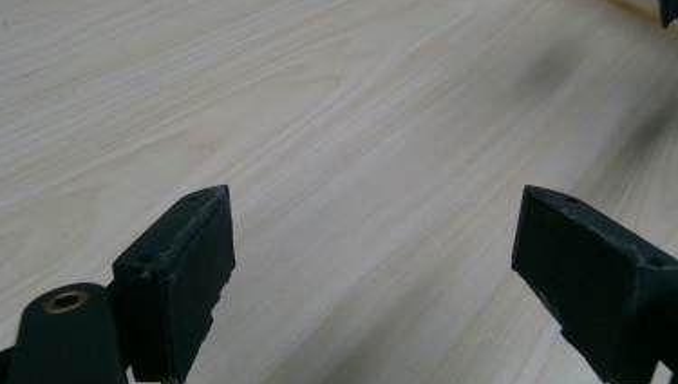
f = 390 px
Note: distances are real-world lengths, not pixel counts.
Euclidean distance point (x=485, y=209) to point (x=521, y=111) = 7.5 centimetres
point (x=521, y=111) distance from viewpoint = 21.9 centimetres
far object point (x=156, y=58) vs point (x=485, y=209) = point (x=156, y=58)
